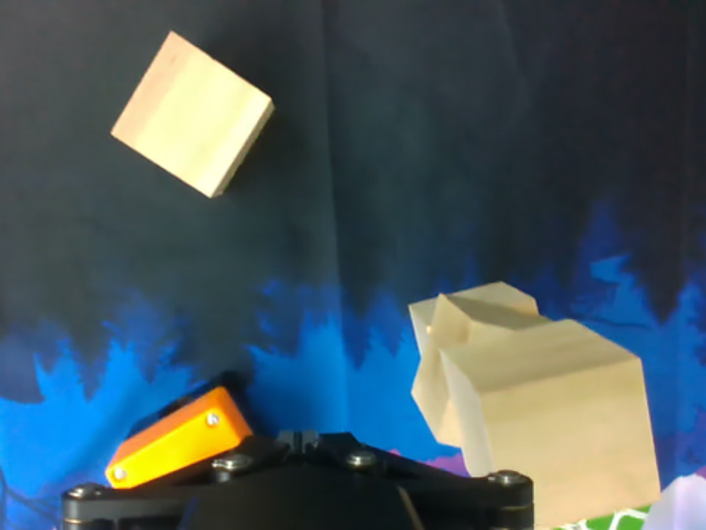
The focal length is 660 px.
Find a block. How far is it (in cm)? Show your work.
Location: (196, 112)
Edge pixels: (140, 83), (247, 149)
Apparent span = sqrt((247 - 140)**2 + (149 - 83)**2) = 126 px
Real span ~ 6.3 cm
Depth = focal length * real span / apparent span = 660 * 6.3 / 126 = 33.0 cm
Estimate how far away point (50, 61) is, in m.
0.39
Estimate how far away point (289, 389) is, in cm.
42.3
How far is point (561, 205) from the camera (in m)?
0.41
